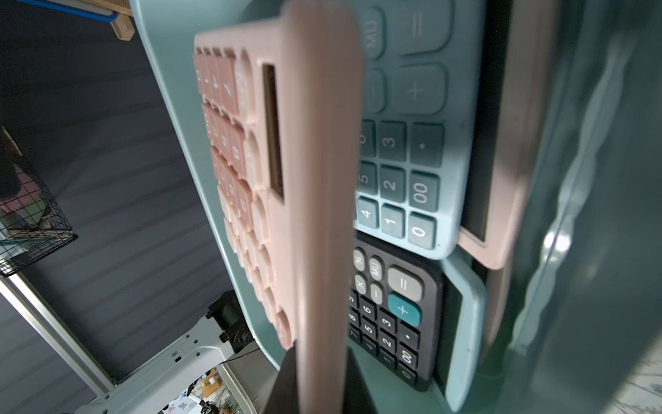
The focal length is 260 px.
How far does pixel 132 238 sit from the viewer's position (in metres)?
0.557

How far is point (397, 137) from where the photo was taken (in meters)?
0.128

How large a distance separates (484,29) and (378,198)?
0.084 metres

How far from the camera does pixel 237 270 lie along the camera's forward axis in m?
0.225

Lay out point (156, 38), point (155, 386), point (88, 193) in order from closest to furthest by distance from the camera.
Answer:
point (156, 38)
point (155, 386)
point (88, 193)

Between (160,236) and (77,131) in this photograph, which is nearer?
(77,131)

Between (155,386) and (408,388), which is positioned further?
(155,386)

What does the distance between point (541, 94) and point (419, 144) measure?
4.5 cm

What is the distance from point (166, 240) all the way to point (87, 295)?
0.565 ft

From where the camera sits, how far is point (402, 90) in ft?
0.387

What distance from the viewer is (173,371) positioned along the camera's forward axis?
0.372m

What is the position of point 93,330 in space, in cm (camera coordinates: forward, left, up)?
(54.6, 51.6, -25.1)

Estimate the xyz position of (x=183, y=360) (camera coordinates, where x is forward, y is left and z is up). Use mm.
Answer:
(382, 222, -216)

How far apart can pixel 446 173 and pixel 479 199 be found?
0.017m

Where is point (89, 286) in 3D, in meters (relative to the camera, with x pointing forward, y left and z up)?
(0.524, 0.501, -0.154)

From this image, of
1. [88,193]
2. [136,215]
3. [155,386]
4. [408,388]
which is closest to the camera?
[408,388]

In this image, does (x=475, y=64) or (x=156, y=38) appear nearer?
(x=475, y=64)

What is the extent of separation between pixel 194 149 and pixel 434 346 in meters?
0.201

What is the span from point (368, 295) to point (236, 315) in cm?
30.9

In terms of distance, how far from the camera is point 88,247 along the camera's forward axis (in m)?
0.505

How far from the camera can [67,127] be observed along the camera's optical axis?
0.443m

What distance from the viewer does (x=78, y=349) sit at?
1.702ft

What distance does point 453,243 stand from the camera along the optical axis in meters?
0.132
